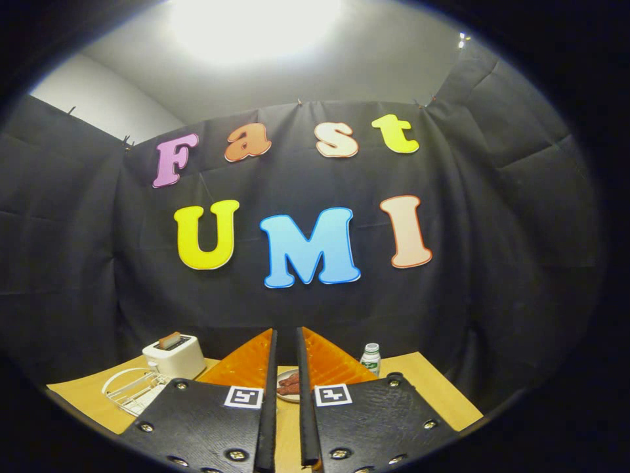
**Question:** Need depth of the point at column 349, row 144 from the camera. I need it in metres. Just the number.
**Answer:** 0.850

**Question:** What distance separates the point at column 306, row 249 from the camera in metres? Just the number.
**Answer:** 0.771

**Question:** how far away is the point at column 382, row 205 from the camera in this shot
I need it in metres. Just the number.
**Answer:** 0.790

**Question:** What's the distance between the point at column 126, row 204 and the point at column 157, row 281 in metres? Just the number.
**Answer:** 0.531

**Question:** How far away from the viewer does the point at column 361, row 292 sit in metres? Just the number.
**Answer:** 0.735

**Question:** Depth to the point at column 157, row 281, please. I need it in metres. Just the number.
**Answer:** 0.739

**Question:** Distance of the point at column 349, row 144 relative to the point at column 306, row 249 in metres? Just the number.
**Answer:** 0.545

